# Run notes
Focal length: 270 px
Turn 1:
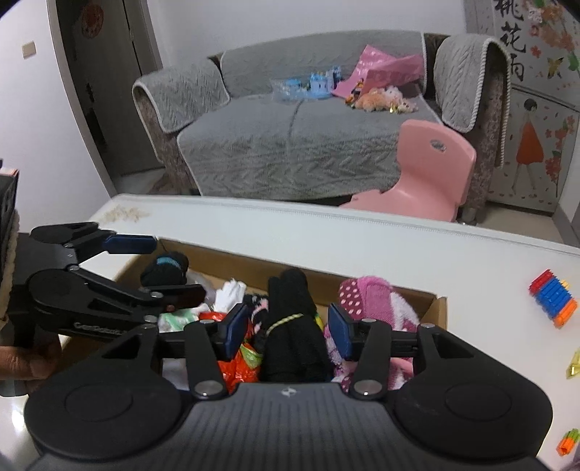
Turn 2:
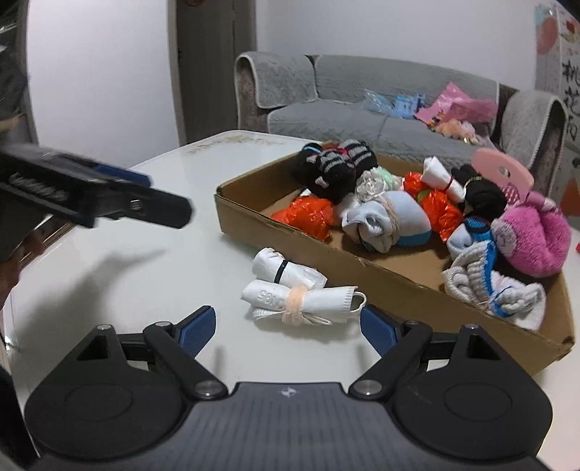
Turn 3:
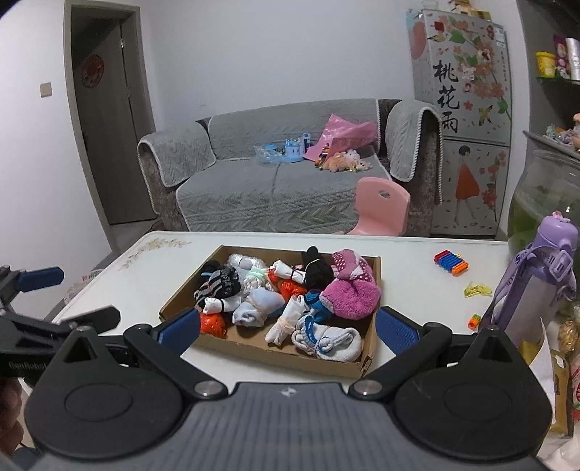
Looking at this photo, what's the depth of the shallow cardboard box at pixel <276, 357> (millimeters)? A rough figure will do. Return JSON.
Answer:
{"estimate_mm": 317}
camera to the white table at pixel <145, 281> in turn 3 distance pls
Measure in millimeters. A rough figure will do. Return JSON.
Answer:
{"estimate_mm": 554}
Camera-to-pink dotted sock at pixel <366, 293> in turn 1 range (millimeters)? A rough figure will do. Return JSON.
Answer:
{"estimate_mm": 174}
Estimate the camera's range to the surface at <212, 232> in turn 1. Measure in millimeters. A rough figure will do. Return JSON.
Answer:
{"estimate_mm": 378}
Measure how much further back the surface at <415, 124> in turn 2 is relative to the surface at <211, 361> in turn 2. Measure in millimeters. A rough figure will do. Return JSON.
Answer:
{"estimate_mm": 913}
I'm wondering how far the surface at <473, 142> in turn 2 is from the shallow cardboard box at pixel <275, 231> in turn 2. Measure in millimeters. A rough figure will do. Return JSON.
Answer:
{"estimate_mm": 1150}
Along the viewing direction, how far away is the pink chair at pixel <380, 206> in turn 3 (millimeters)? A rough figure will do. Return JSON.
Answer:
{"estimate_mm": 958}
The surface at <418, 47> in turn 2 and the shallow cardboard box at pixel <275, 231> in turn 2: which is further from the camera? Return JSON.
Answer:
{"estimate": "surface at <418, 47> in turn 2"}
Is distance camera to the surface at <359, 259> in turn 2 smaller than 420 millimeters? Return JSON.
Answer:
{"estimate": true}
